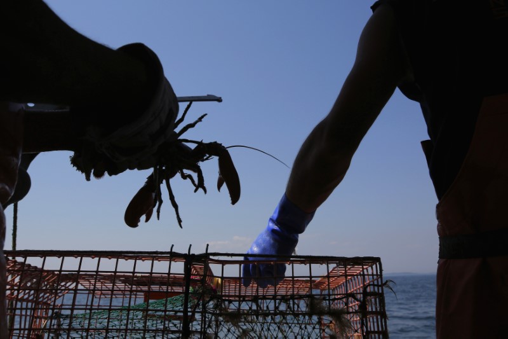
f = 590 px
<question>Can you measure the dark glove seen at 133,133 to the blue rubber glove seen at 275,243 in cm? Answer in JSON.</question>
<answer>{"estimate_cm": 78}</answer>
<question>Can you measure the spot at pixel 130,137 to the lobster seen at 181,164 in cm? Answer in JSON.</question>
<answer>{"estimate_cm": 24}</answer>
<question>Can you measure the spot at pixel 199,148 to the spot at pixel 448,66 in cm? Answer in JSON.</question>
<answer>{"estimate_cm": 49}</answer>
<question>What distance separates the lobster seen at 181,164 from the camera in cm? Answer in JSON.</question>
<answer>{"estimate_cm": 114}</answer>
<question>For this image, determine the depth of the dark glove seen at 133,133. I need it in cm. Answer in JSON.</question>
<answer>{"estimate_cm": 91}</answer>
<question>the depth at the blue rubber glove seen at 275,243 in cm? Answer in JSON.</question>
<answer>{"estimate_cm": 160}</answer>
